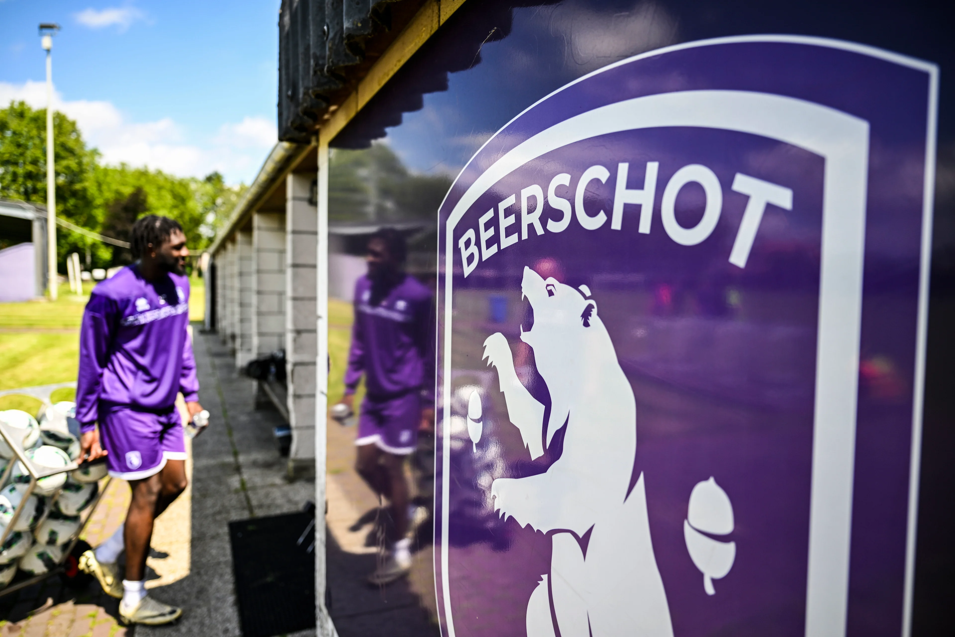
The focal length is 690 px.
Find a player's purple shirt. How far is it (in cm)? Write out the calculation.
Location: (136, 345)
Edge pixels: (90, 429), (161, 276)
Apparent size = √((161 - 90)² + (429 - 276)²) = 169 px
Actual size ≈ 71.4 cm
Distance from the camera = focal length × actual size / apparent size = 690 × 71.4 / 169 = 291.5 cm
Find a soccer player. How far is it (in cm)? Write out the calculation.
Location: (137, 401)
Edge pixels: (128, 622), (151, 215)
Apparent size = √((151 - 128)² + (622 - 215)²) = 408 px
Actual size ≈ 176.3 cm
Distance from the camera = focal length × actual size / apparent size = 690 × 176.3 / 408 = 298.2 cm
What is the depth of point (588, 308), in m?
1.340
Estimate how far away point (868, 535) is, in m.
1.001
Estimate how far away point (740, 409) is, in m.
1.104
